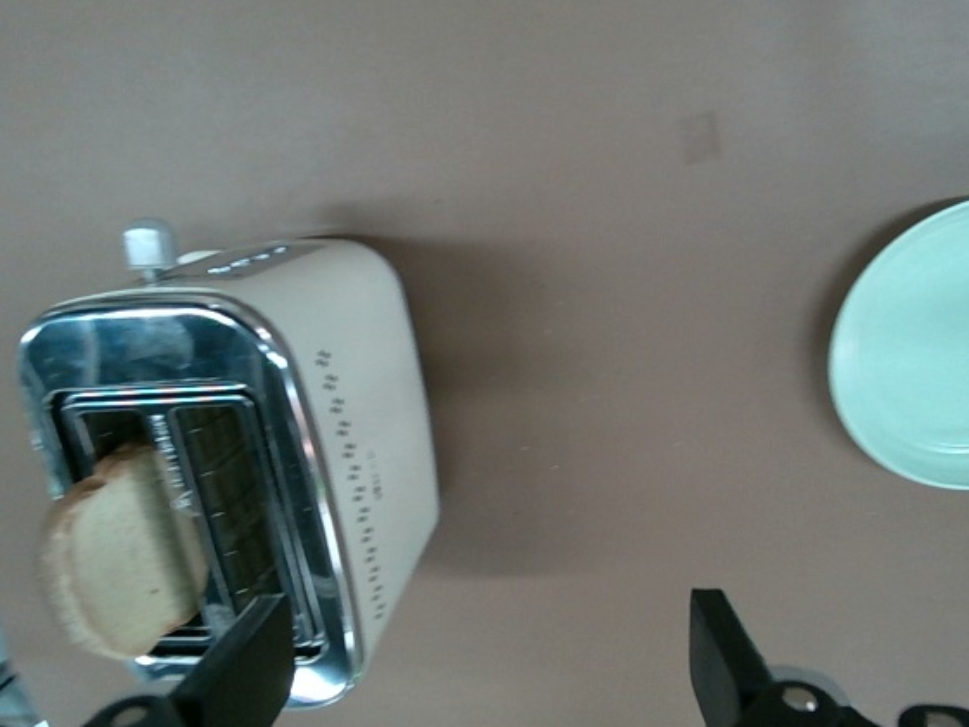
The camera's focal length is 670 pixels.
During a left-to-right gripper sweep in the camera's view, is the toaster reached before or after the gripper's present spot? Return JSON. Answer: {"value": "before"}
Suppose the image were accidentally flipped left-to-right. On which side of centre would the pale green plate near (957, 350) then be, left or right? Return JSON. Answer: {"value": "left"}
Would moving the gripper left in the camera's view bring it closer to the toaster? Return JSON. Answer: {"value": "yes"}
